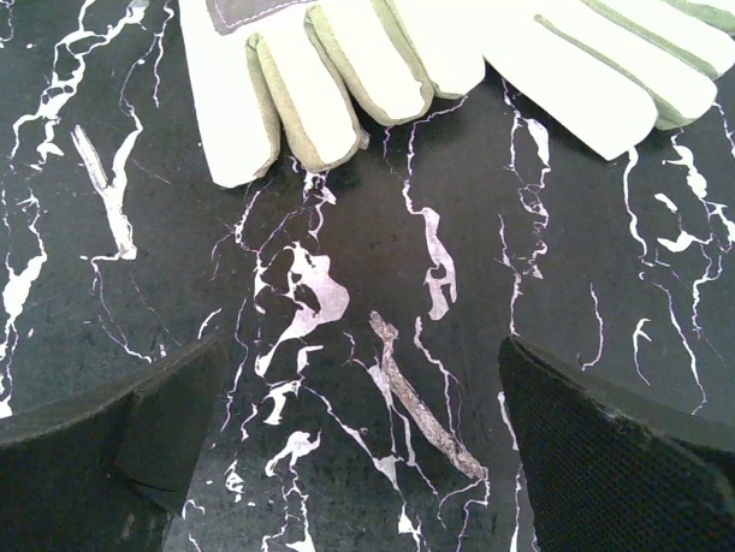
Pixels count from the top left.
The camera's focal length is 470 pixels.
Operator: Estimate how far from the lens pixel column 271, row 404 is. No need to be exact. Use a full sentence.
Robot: In camera coordinates, pixel column 271, row 404 has a depth of 0.18 m.
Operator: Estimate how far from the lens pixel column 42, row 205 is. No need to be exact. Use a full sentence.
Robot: In camera coordinates, pixel column 42, row 205 has a depth of 0.21 m.
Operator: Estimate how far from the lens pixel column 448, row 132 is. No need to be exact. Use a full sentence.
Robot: In camera coordinates, pixel column 448, row 132 has a depth of 0.23 m.
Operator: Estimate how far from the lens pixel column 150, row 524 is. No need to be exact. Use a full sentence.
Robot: In camera coordinates, pixel column 150, row 524 has a depth of 0.10 m.
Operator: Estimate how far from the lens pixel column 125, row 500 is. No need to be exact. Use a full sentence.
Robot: In camera coordinates, pixel column 125, row 500 has a depth of 0.09 m.
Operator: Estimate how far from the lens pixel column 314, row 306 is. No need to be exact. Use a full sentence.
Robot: In camera coordinates, pixel column 314, row 306 has a depth of 0.20 m.
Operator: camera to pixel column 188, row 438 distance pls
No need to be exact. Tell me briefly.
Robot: The depth at pixel column 188, row 438 is 0.12 m.
